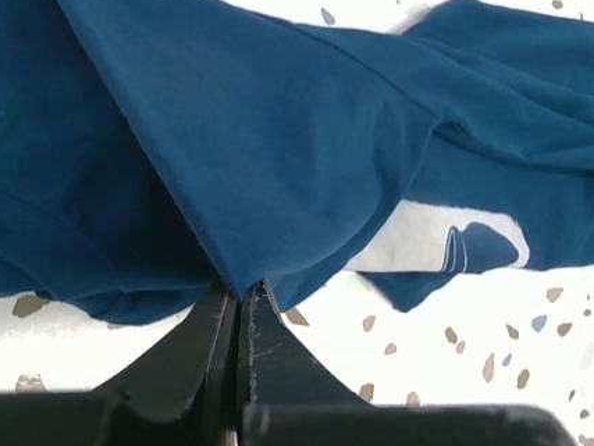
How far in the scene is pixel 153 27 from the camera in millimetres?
223

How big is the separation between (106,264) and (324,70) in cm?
13.5

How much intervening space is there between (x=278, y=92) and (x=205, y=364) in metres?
0.182

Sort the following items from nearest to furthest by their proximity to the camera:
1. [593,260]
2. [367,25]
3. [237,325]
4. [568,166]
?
1. [237,325]
2. [367,25]
3. [568,166]
4. [593,260]

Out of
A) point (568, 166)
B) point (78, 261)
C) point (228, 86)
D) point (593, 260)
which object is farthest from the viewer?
point (593, 260)

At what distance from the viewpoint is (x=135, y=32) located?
218mm

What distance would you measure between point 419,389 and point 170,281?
19.0 centimetres

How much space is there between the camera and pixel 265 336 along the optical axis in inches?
3.90

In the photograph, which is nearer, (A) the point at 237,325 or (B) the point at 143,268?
(A) the point at 237,325

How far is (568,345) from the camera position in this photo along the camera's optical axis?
426 mm

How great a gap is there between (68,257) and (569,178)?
348mm

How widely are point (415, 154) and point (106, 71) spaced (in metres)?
0.155

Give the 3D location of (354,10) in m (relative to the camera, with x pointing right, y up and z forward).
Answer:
(0.032, 0.120, 0.302)

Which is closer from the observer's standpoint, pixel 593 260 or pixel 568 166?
pixel 568 166

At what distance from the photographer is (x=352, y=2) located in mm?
301

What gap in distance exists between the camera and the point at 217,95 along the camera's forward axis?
23.2 centimetres

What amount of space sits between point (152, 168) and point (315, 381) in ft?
0.545

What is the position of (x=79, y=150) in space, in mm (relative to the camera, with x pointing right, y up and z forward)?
(-89, 30, 216)

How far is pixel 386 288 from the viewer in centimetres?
31.8

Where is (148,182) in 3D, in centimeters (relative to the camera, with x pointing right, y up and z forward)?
(-6.3, 1.7, 22.6)

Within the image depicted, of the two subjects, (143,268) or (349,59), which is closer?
(143,268)

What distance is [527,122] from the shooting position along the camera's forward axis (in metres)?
0.350

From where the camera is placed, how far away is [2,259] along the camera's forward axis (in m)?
0.195
